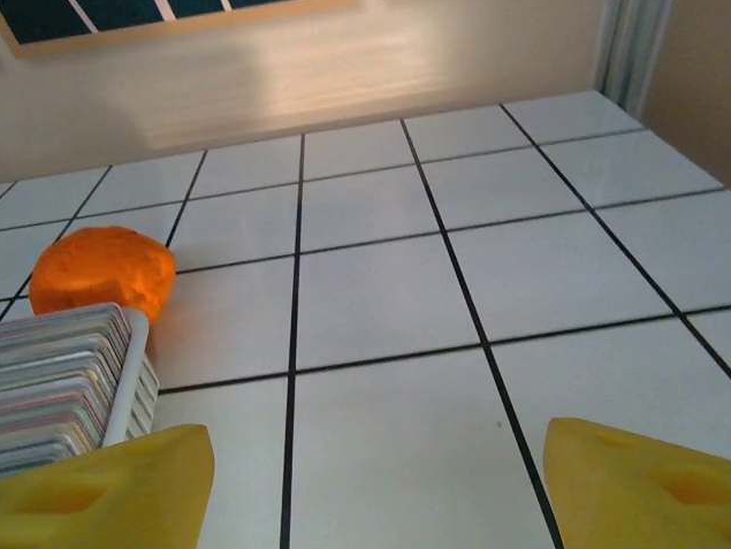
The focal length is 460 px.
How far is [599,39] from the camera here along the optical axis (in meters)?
0.455

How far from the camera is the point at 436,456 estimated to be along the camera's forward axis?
0.617 ft

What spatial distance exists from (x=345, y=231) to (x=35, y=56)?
0.364 m

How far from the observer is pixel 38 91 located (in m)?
0.446

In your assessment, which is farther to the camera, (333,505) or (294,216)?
(294,216)

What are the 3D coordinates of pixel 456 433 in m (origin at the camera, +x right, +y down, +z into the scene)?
(0.039, 0.069, 0.195)

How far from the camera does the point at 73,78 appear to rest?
44.2 cm

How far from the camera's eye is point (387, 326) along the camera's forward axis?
24.7 cm

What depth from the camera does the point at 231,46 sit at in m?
0.436

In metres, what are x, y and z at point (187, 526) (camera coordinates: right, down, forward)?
(-0.033, 0.046, 0.082)

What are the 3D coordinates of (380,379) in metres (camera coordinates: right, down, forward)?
(0.007, 0.051, 0.221)

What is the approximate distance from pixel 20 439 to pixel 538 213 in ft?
0.978

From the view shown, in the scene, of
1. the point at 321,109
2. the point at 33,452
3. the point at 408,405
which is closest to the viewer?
the point at 33,452

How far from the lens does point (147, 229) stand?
14.04 inches

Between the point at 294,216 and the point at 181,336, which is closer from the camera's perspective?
the point at 181,336

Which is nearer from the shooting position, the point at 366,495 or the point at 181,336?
the point at 366,495

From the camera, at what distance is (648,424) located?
0.187 metres

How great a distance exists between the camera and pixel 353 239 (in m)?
0.311

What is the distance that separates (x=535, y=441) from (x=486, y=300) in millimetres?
85

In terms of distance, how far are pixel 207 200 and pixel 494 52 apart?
31.6 cm

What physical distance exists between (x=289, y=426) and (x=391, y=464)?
0.167 feet

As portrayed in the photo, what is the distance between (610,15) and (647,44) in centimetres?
4.6

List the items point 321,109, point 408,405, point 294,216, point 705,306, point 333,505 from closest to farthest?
1. point 333,505
2. point 408,405
3. point 705,306
4. point 294,216
5. point 321,109
